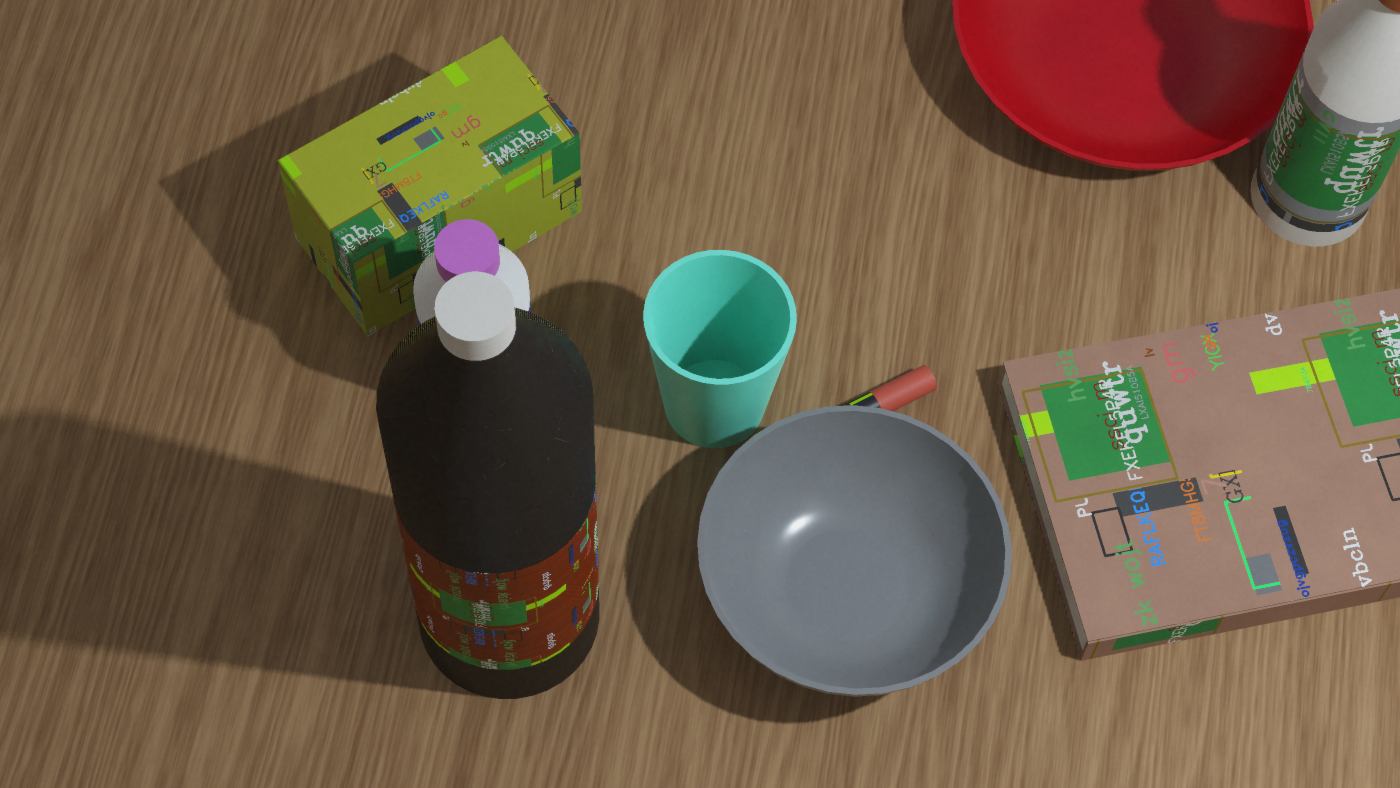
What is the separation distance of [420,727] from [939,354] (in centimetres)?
32.7

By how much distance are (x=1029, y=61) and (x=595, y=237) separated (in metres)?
0.259

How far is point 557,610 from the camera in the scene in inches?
45.29

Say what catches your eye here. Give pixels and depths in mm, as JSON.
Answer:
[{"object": "bottle", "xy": [494, 489], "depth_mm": 1018}, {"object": "cup", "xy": [718, 339], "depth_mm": 1293}]

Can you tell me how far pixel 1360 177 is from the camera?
4.236 ft

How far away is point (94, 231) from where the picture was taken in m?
1.338

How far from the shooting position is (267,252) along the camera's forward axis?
1335 mm

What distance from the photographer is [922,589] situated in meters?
1.253

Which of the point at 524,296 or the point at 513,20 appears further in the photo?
the point at 513,20

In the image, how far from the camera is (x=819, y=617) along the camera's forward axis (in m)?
1.246

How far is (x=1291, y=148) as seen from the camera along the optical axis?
1.296m

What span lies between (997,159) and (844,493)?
22.0 centimetres

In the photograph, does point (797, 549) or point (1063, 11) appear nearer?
point (797, 549)

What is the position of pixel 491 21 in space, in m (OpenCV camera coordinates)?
(-0.114, -0.204, 1.403)

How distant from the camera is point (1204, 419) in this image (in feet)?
4.193

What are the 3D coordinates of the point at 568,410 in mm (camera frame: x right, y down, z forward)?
(-52, 7, 1023)

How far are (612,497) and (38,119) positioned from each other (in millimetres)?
378

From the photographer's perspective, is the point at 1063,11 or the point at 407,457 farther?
the point at 1063,11
